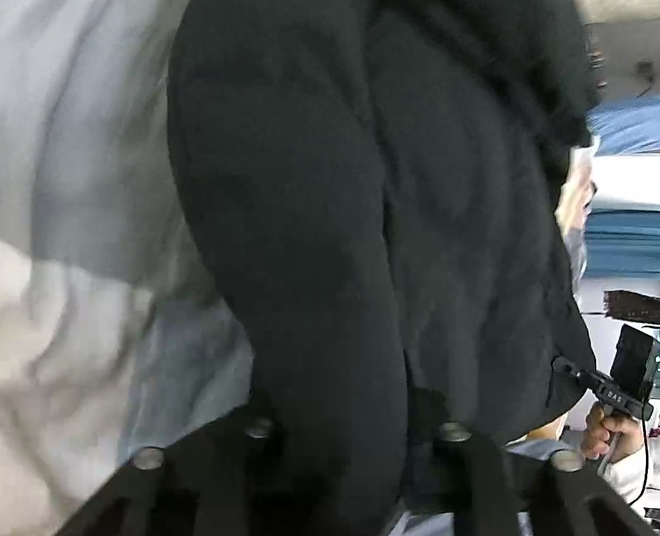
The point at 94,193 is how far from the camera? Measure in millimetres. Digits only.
140

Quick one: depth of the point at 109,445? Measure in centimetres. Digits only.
14.6

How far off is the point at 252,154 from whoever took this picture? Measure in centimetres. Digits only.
9.8

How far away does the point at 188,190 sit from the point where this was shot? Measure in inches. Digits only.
4.1

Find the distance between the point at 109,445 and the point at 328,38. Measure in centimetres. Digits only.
19.9

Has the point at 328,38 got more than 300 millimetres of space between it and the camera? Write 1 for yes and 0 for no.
0

